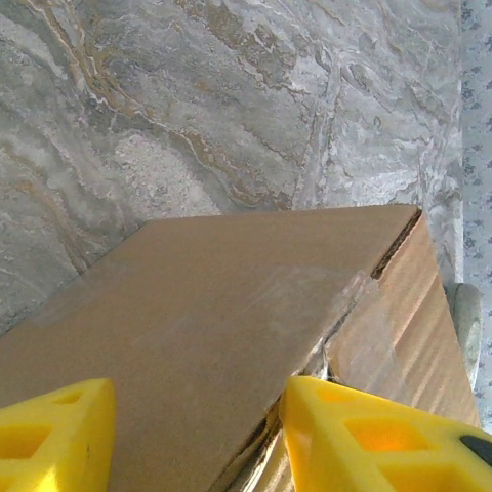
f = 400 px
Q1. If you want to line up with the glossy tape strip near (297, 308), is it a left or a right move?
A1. right

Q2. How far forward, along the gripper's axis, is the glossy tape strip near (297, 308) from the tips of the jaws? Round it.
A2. 1 inch

